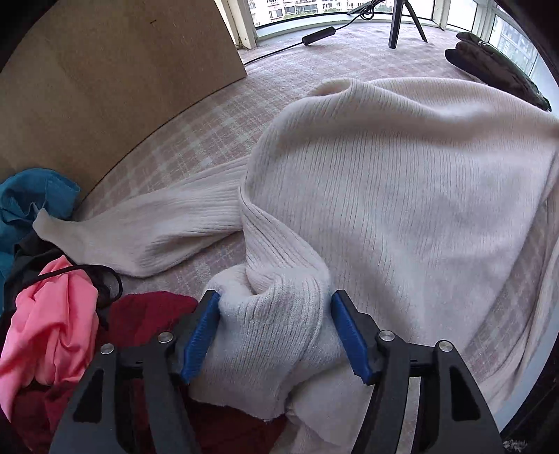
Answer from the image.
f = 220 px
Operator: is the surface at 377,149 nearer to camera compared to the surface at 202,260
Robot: Yes
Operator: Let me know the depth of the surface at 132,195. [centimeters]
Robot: Roughly 21.8 centimeters
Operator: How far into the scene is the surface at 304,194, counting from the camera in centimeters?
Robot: Roughly 14.1 centimeters
